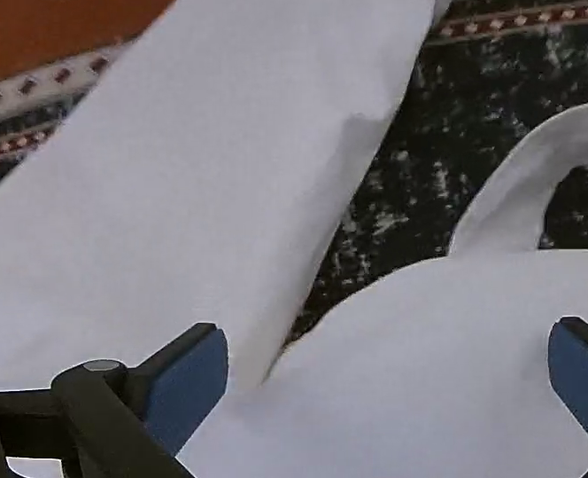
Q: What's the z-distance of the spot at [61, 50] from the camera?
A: 311 mm
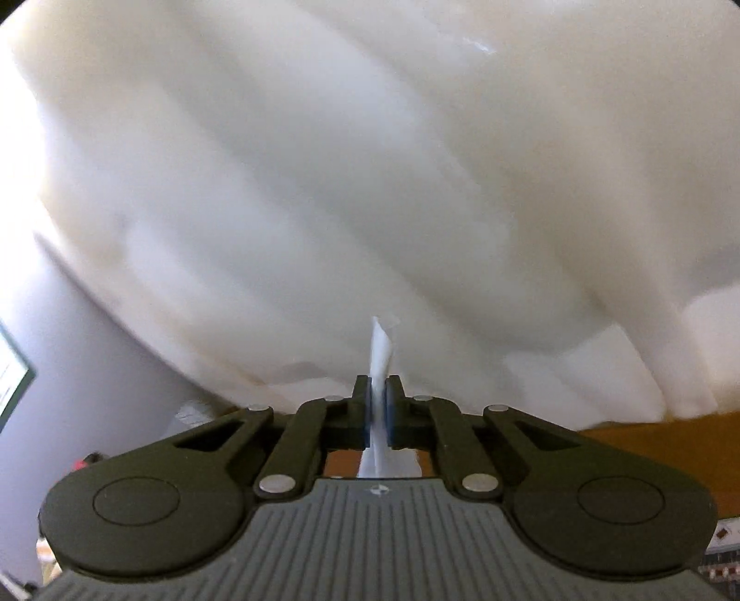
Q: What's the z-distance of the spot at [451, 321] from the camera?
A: 230 mm
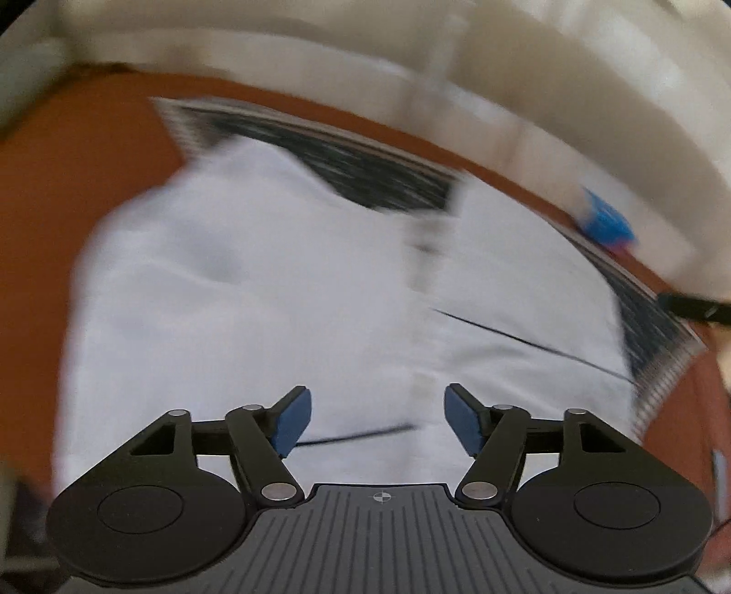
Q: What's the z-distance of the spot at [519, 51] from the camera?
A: 377 mm
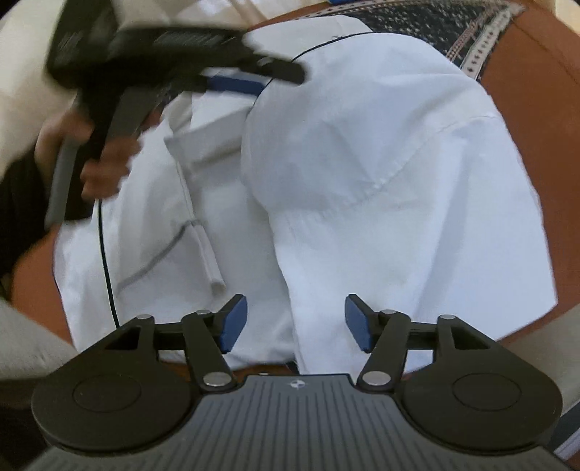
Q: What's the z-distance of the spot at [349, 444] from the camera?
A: 39 mm
